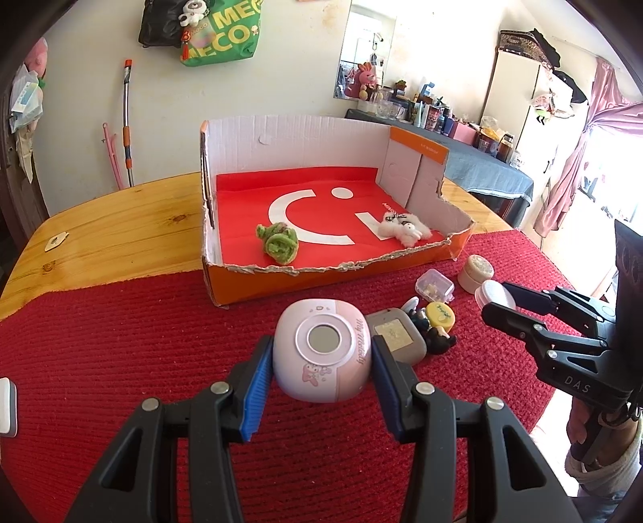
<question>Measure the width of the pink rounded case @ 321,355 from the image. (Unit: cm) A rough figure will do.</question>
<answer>It measures about 4 centimeters.</answer>
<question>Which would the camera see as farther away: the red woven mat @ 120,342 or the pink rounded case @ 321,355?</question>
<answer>The red woven mat is deeper.</answer>
